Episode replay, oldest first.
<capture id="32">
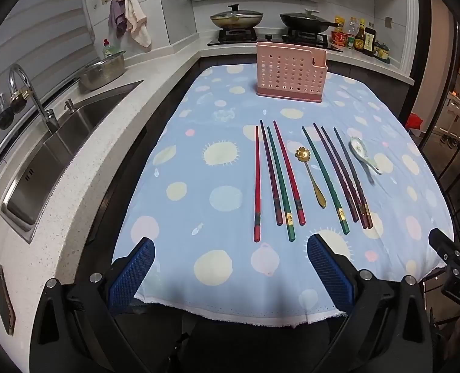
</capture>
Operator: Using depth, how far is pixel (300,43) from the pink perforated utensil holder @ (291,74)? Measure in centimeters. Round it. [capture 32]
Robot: 67 cm
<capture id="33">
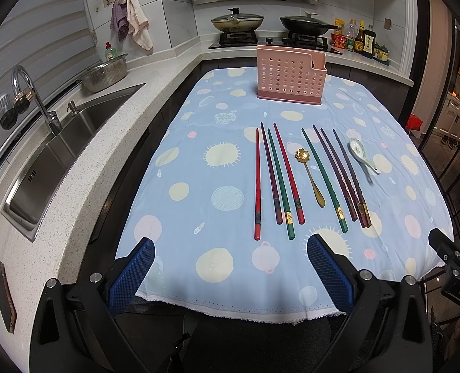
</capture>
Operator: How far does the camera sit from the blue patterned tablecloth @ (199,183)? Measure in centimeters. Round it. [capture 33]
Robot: 30 cm
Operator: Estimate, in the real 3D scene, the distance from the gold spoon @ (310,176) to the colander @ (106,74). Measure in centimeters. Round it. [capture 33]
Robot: 87 cm
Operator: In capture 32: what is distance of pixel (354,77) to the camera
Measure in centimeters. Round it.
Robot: 72 cm
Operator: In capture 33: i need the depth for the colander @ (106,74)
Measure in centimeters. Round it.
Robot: 57 cm
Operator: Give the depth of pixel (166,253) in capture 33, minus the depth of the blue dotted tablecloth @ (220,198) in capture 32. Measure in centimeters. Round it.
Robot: -4 cm
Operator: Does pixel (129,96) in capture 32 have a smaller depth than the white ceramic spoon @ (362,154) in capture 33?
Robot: No
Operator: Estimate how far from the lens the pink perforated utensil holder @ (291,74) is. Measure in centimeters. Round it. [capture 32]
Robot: 38 cm
